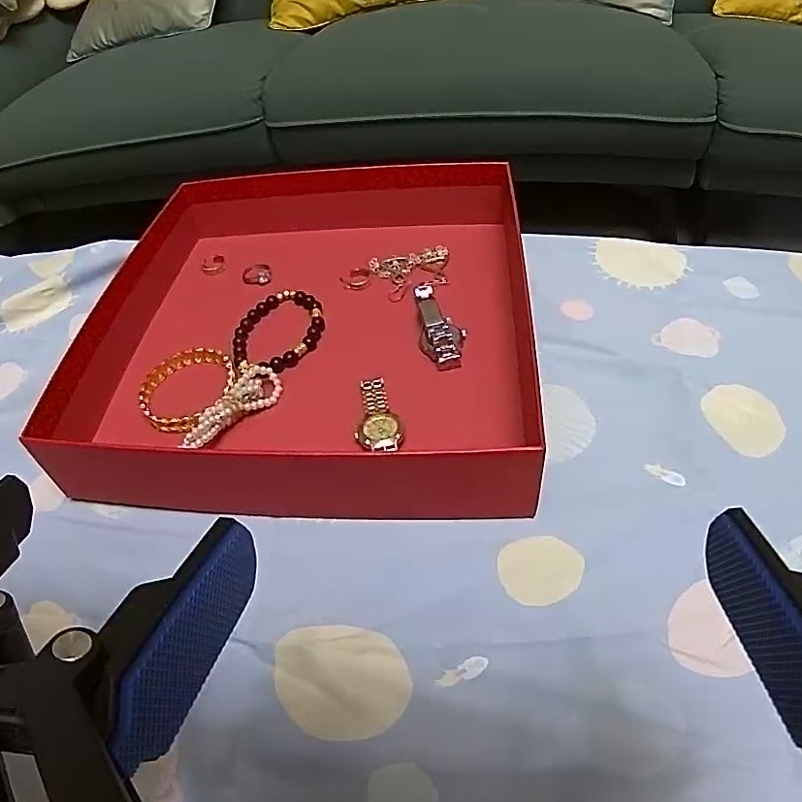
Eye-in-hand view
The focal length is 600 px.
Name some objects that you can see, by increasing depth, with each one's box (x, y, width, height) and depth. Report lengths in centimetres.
gold wristwatch: [355, 378, 47, 74]; 27.5 cm
red box: [21, 163, 523, 356]; 27.7 cm
white pearl bracelet: [181, 364, 101, 85]; 29.2 cm
silver wristwatch: [413, 283, 52, 87]; 31.1 cm

